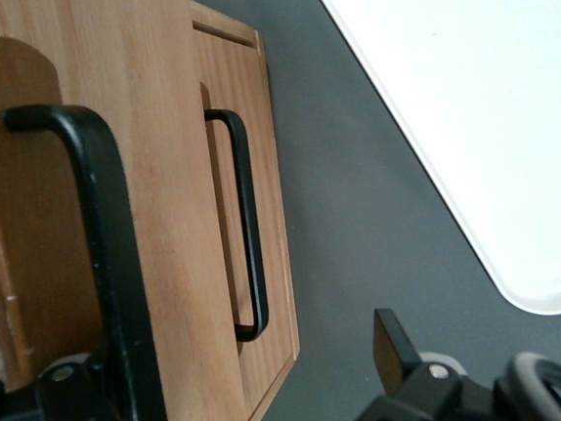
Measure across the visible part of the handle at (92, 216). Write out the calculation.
Actual size ≈ 9.5 cm
Endpoints: (48, 106), (160, 381)
Apparent size = √((160 - 48)² + (381 - 106)²) = 297 px
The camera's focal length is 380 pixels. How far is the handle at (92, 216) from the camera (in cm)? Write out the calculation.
Depth = focal length · actual size / apparent size = 380 · 9.5 / 297 = 12.2 cm
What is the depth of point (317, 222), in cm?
38.5
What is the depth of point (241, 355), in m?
0.300
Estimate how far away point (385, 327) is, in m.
0.122
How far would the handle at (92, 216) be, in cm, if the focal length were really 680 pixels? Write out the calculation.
Depth = focal length · actual size / apparent size = 680 · 9.5 / 297 = 21.8 cm
